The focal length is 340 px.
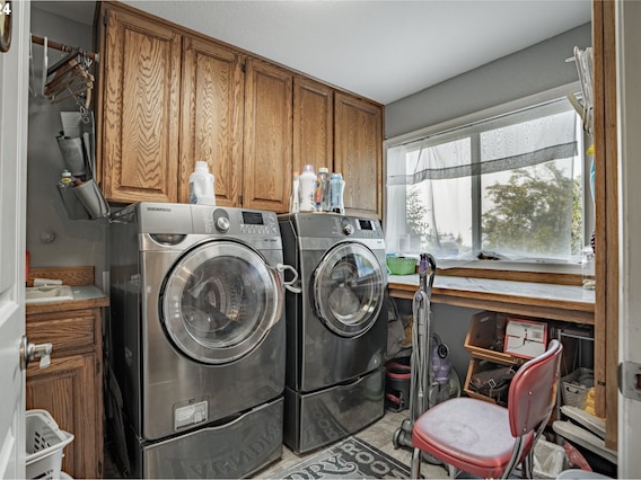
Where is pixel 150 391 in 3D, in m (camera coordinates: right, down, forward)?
(-0.70, 0.63, 1.42)

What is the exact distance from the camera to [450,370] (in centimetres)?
233

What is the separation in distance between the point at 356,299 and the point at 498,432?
1058 mm

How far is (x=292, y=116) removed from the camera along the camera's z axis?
8.26 feet

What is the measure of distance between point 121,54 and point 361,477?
250 centimetres

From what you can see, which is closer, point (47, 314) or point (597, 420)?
point (597, 420)

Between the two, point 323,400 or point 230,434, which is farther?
point 323,400

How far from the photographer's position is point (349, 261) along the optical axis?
2107 mm

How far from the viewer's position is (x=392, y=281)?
2.39 m

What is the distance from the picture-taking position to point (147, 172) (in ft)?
6.27

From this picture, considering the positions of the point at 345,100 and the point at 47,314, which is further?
the point at 345,100

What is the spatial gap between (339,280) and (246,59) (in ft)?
5.16

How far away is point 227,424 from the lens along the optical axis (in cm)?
162

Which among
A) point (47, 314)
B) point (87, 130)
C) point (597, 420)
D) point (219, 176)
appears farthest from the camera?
point (219, 176)

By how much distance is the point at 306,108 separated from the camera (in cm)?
260

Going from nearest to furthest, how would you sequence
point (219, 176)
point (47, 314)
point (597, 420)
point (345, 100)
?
point (597, 420) → point (47, 314) → point (219, 176) → point (345, 100)

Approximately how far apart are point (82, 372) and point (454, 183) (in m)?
2.59

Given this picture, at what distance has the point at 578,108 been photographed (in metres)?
1.34

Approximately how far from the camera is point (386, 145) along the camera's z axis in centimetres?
311

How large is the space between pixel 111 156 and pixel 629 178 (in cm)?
203

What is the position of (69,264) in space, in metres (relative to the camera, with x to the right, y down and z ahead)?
(-1.47, 0.14, 2.01)

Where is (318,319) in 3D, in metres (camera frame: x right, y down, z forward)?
(-0.01, 0.45, 1.93)

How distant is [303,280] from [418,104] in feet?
6.26
